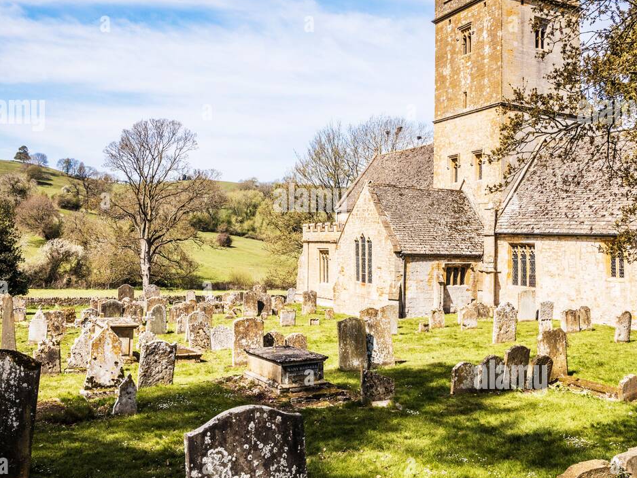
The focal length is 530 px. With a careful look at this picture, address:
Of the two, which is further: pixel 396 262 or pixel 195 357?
pixel 396 262

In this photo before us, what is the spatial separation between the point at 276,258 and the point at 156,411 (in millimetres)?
32204

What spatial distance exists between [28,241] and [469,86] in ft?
117

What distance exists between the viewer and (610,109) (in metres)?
10.9

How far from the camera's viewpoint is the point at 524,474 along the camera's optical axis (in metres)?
6.97

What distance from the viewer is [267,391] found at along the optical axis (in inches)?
447

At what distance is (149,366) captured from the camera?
39.0ft

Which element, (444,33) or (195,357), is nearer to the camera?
(195,357)

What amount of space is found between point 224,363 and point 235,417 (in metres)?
10.1

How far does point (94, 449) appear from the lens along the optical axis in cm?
795

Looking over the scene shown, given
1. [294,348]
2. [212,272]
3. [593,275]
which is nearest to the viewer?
[294,348]

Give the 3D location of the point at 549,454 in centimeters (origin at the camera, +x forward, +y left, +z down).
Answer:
(774, -334, 312)

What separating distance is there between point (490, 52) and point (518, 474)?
23.2m

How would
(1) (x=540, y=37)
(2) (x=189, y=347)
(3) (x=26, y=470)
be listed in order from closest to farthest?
(3) (x=26, y=470), (2) (x=189, y=347), (1) (x=540, y=37)

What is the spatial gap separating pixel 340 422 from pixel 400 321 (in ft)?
44.0

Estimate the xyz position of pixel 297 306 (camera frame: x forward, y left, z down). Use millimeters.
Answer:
(29215, 1168, 3751)

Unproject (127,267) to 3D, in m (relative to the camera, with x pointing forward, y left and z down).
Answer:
(37.18, 13.51, 2.02)

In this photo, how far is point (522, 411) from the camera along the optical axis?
32.7ft

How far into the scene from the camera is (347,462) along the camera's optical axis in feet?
24.5

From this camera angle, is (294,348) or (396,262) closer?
(294,348)

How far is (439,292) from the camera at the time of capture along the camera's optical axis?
24.0 meters

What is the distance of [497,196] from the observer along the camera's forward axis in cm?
2551

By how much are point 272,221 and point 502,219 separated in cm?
2151
